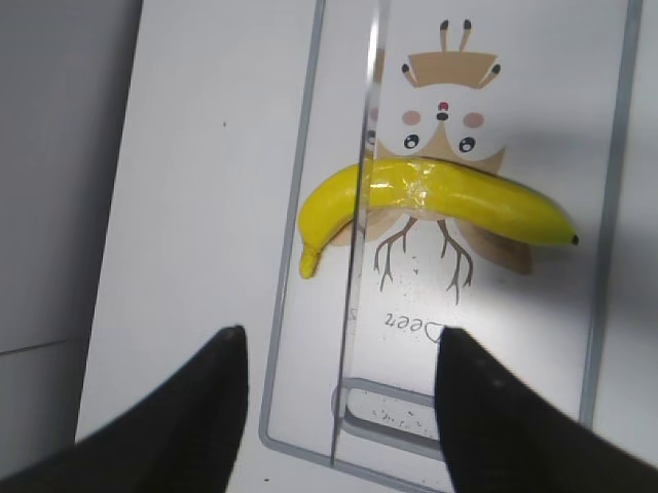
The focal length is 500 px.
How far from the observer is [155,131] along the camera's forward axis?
433 millimetres

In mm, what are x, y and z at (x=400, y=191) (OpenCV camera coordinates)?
(44, -25, 322)

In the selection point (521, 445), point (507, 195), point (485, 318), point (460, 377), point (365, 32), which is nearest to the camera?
point (521, 445)

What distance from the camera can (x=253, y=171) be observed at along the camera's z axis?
398mm

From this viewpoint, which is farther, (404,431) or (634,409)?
(404,431)

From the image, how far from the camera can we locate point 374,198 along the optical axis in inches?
13.23

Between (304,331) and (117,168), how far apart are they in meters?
0.23

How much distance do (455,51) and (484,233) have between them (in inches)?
4.79

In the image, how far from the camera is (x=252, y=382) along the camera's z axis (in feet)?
1.30

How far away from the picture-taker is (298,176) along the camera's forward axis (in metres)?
0.38

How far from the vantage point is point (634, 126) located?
30.5 cm

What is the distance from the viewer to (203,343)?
41.4 centimetres

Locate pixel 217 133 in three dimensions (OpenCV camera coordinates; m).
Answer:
(-0.093, -0.080, 0.411)

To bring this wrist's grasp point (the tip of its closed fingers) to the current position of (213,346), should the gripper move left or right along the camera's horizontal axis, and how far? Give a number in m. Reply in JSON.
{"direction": "left", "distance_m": 0.027}

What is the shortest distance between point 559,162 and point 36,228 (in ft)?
1.35

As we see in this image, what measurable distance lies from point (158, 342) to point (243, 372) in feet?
1.14

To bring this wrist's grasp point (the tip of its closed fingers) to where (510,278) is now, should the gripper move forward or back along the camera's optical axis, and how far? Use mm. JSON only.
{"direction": "forward", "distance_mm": 203}

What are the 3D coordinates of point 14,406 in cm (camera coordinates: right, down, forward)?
(-27.2, 15.0, 43.6)

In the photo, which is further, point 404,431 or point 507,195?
point 404,431

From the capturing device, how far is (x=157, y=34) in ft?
1.42

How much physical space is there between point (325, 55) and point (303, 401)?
25.5cm

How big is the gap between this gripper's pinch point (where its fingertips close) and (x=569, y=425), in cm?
5.4

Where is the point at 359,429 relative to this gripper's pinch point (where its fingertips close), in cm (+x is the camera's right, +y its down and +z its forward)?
(1.7, 11.0, 24.2)

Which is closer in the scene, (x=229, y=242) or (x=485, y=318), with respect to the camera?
(x=485, y=318)

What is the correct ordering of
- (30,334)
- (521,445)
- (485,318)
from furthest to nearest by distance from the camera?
1. (30,334)
2. (485,318)
3. (521,445)

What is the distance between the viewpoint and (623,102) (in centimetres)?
30.3

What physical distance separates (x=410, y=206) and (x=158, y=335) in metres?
0.25
